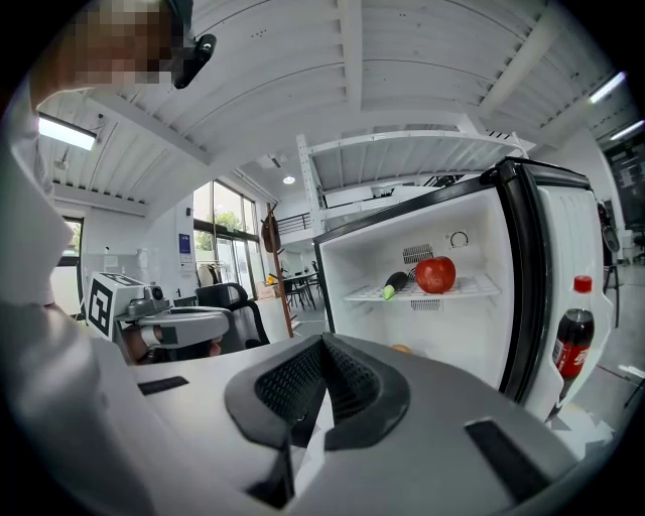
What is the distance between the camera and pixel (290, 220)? approx. 21.5 ft
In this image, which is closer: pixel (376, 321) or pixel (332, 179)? pixel (376, 321)
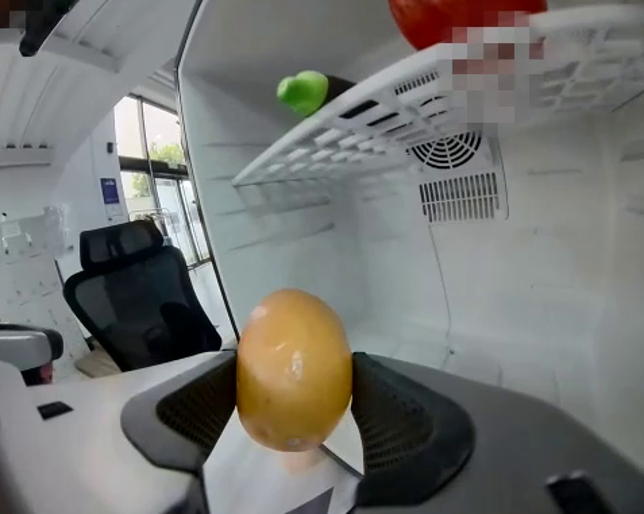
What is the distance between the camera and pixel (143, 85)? approx. 7.9 ft
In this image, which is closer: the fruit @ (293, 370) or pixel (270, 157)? the fruit @ (293, 370)
